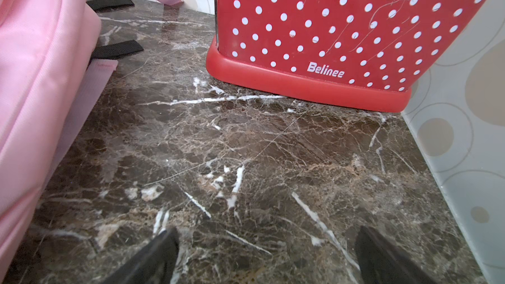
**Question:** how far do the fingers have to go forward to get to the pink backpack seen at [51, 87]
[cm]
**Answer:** 6 cm

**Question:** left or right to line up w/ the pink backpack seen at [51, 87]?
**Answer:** left

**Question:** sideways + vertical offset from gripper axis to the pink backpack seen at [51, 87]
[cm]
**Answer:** 15 cm left, 6 cm up

